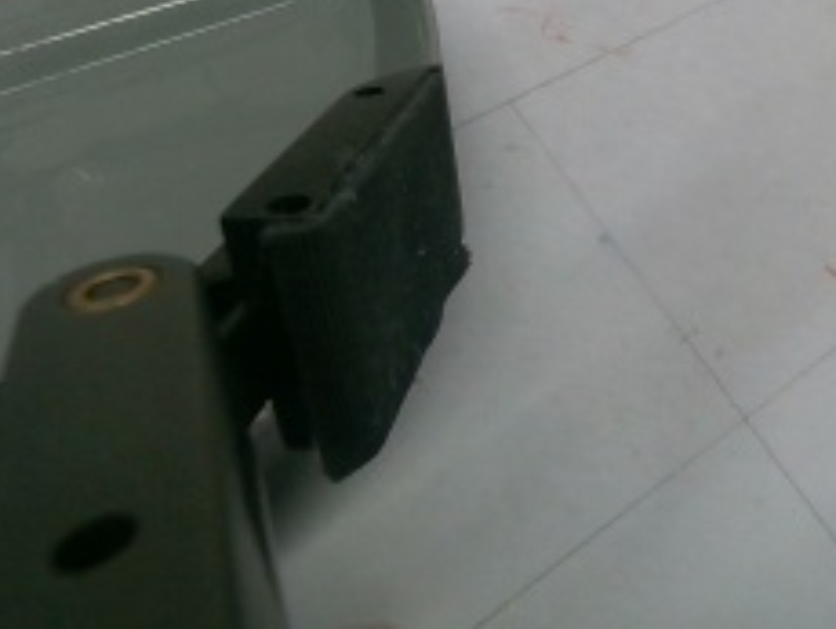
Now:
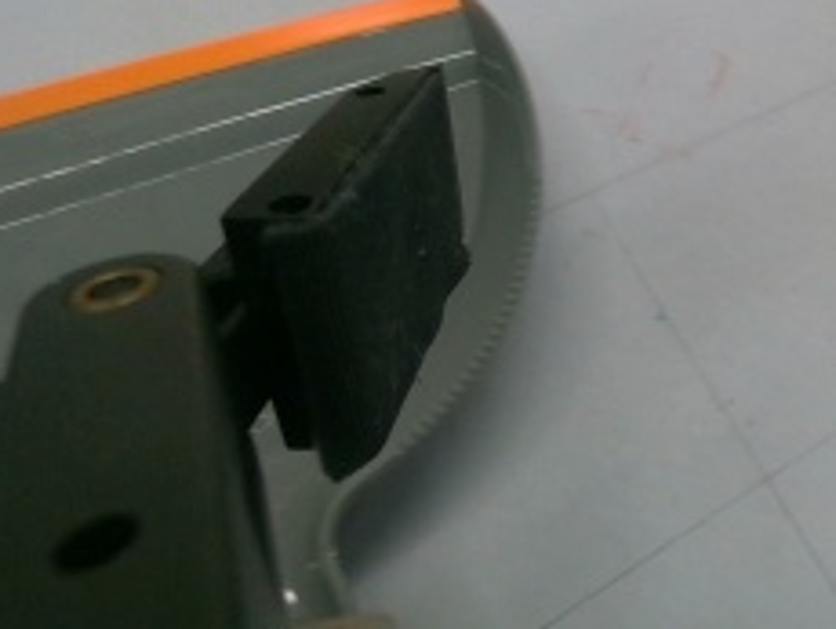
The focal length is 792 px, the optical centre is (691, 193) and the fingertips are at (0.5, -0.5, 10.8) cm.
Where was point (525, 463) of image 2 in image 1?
[453, 421]
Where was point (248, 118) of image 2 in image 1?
[114, 23]
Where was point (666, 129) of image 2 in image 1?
[598, 25]
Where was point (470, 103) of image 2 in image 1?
[358, 3]
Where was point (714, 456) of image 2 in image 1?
[680, 397]
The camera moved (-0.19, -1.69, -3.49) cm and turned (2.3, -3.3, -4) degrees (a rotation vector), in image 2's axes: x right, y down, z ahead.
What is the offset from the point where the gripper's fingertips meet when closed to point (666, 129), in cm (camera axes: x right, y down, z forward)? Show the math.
In image 1: (598, 25)
Lens distortion: small
Corrected for the turn = (598, 25) rotated by (-2.3, 3.3, 4) degrees = (655, 54)
Disparity in y = 54 - 129 = -75 px
Pixels from centre = 54 - 193 = -139 px
Depth = (focal length · move down - pixels from centre · move ahead) / disparity = (792 · (-1.69) - (-139) · (-3.49)) / (-75) = (-1338.48 - 485.11) / (-75) = -1823.59 / (-75) = 24.3 cm
Right of the camera = (x - centre x) · depth / focal length = (666 - 691) · 24.3 / 792 = -0.8 cm
Down from the camera = (y - centre y) · depth / focal length = (129 - 193) · 24.3 / 792 = -2.0 cm
Offset = (right, down, depth) - fingertips = (-0.8, -2.0, 24.3) - (0.5, -0.5, 10.8) = (-1.3, -1.5, 13.5) cm
Between the fingers? no
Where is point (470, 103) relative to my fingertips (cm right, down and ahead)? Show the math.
In image 1: (358, 3)
Lens distortion: small
Corrected for the turn = (358, 3) rotated by (-2.3, 3.3, 4) degrees = (426, 20)
Disparity in y = 20 - 103 = -83 px
Pixels from centre = 20 - 193 = -173 px
Depth = (focal length · move down - pixels from centre · move ahead) / disparity = (792 · (-1.69) - (-173) · (-3.49)) / (-83) = (-1338.48 - 603.77) / (-83) = -1942.25 / (-83) = 23.4 cm
Right of the camera = (x - centre x) · depth / focal length = (470 - 691) · 23.4 / 792 = -6.5 cm
Down from the camera = (y - centre y) · depth / focal length = (103 - 193) · 23.4 / 792 = -2.7 cm
Offset = (right, down, depth) - fingertips = (-6.5, -2.7, 23.4) - (0.5, -0.5, 10.8) = (-7.0, -2.2, 12.6) cm
Between the fingers? no
